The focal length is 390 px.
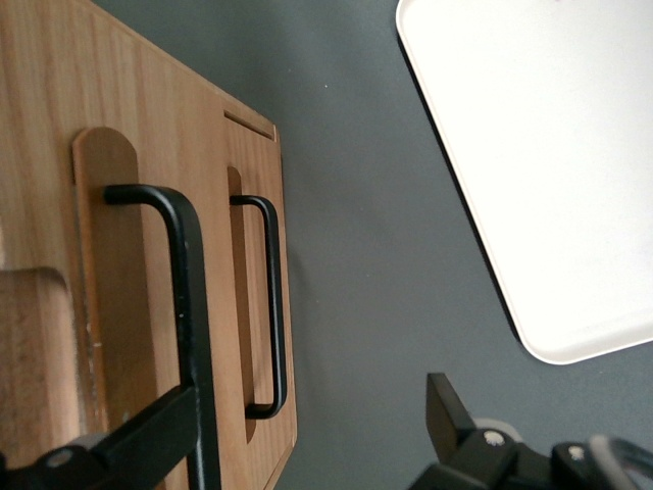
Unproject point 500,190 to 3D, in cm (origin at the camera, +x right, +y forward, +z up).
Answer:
(16.1, 37.3, 5.3)

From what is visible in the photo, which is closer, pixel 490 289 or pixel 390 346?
pixel 490 289

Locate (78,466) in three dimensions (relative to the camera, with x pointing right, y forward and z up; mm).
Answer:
(-59, 91, -51)

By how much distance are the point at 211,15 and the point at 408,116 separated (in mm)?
238

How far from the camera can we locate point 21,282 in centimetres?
12.4

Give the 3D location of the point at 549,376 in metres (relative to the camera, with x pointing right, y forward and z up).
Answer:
(0.212, 0.380, -0.127)

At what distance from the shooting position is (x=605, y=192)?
1.166 feet

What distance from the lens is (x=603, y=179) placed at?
355 mm

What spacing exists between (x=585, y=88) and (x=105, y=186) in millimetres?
393

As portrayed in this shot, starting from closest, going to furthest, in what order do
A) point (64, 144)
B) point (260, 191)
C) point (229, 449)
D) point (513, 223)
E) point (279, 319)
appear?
point (64, 144), point (229, 449), point (279, 319), point (260, 191), point (513, 223)

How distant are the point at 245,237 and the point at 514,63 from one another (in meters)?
0.292

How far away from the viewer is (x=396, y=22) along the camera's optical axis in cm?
37.6

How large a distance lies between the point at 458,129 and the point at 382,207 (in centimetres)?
10.4

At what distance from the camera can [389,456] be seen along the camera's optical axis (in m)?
0.419

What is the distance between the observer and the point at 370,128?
39.4 centimetres

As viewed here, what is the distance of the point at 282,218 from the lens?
0.407m

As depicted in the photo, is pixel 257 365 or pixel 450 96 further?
pixel 450 96

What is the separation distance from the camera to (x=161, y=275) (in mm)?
183

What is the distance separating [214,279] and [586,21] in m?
0.385

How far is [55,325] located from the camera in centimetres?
13.3

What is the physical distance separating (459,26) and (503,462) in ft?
1.277

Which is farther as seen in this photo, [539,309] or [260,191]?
[539,309]

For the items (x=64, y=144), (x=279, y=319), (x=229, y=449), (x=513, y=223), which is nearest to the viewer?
(x=64, y=144)
